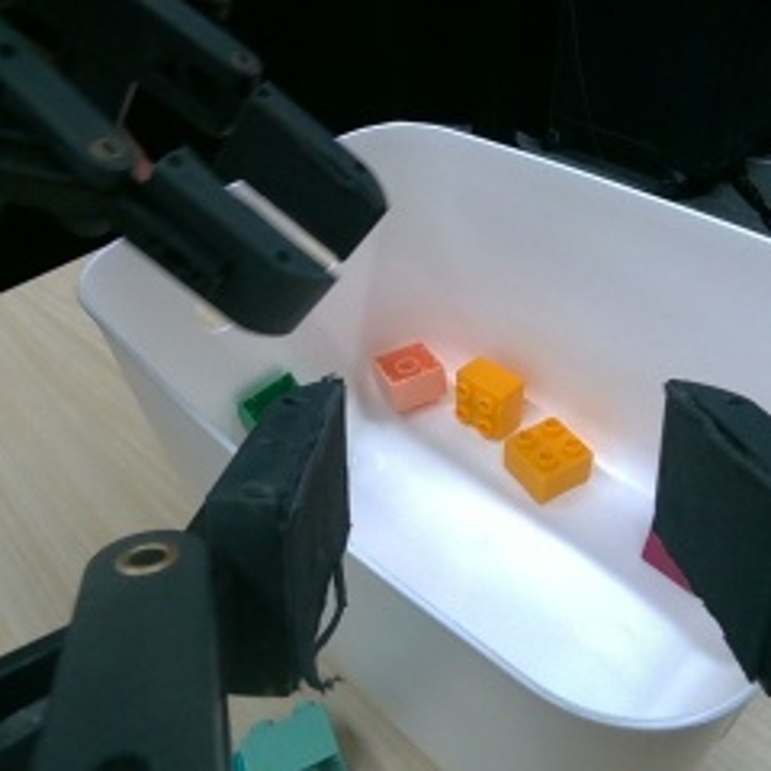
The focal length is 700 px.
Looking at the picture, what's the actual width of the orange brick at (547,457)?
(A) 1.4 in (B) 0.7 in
A
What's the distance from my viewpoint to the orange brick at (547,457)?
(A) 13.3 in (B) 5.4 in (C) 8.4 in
A
